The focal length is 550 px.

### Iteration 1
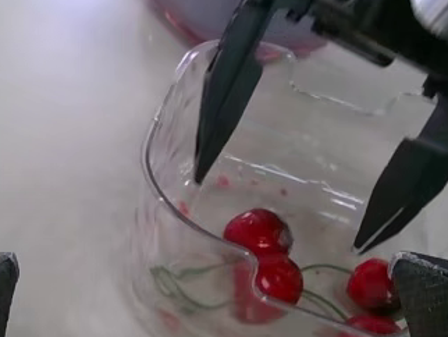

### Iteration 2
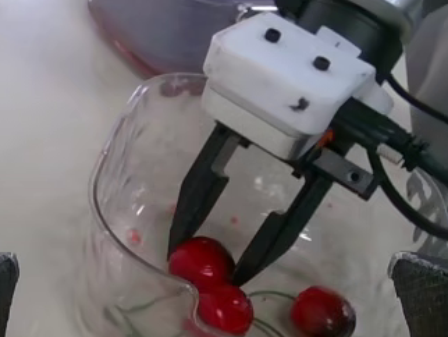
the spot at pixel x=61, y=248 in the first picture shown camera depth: 24.1 centimeters
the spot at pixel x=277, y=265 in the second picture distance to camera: 30.6 centimeters
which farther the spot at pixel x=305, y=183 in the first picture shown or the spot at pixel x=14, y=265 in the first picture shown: the spot at pixel x=305, y=183 in the first picture shown
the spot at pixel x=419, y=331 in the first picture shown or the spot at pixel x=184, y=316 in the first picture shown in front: the spot at pixel x=419, y=331 in the first picture shown
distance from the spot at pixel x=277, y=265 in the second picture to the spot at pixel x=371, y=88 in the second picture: 12.7 centimeters
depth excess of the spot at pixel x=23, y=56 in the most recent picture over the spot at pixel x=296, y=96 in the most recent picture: 21.6 centimeters
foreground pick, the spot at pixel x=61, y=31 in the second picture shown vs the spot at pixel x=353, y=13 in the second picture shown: the spot at pixel x=353, y=13 in the second picture shown
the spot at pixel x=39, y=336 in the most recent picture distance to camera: 22.1 centimeters
